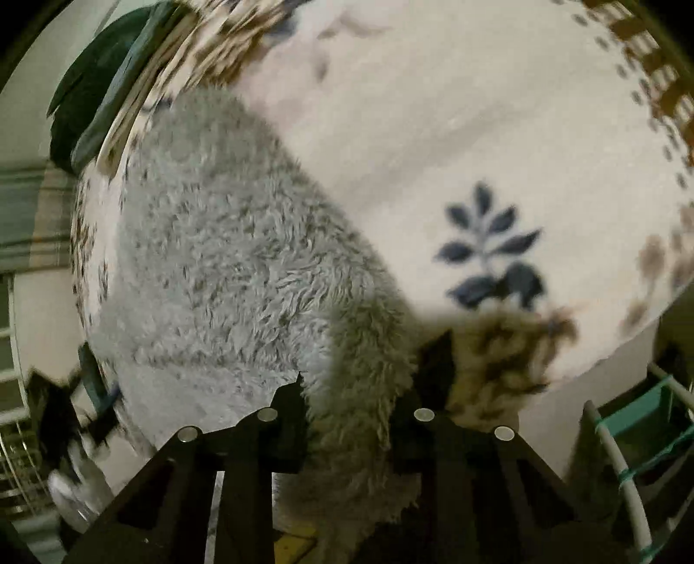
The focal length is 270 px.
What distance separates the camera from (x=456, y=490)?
0.044m

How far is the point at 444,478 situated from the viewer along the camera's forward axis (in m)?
0.048

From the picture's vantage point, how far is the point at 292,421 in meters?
0.074

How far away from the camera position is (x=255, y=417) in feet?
0.238

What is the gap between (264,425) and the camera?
0.225 ft

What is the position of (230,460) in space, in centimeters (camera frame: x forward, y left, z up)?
(5.2, 3.0, -4.2)

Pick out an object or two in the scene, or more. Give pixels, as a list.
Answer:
- fluffy grey fleece pants (226, 269)

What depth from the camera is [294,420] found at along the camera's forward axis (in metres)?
0.075

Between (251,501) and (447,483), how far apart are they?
0.043 m

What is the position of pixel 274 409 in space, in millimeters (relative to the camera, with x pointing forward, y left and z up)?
(78, 25, -39)

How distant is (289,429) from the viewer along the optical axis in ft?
0.232

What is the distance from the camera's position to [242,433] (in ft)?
0.207
